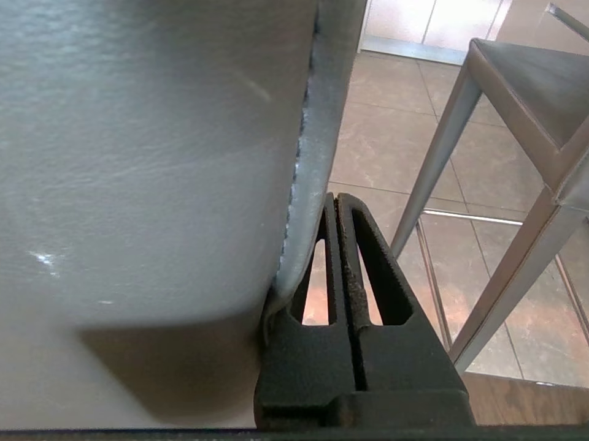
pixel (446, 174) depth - 1429 mm
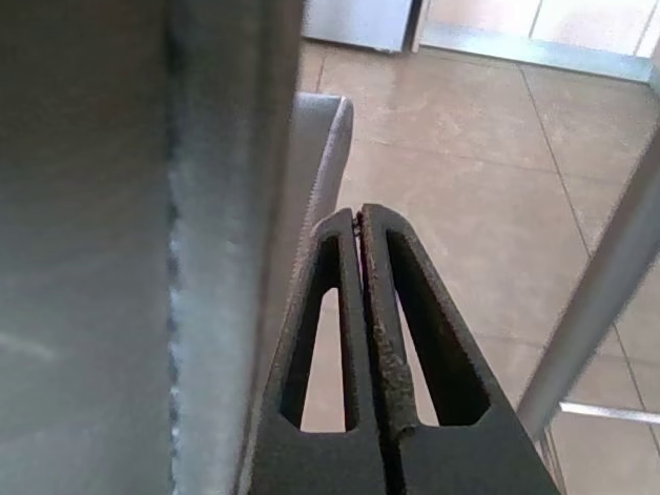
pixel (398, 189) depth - 1496 mm
